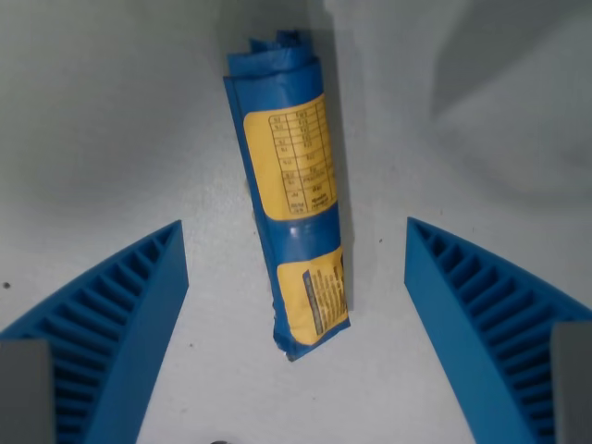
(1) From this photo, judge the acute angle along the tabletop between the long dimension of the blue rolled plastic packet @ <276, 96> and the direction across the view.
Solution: 82°
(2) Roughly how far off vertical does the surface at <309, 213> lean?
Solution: 80°
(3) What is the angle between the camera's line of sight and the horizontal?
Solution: 64°
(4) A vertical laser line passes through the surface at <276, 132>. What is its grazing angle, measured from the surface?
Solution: 73°
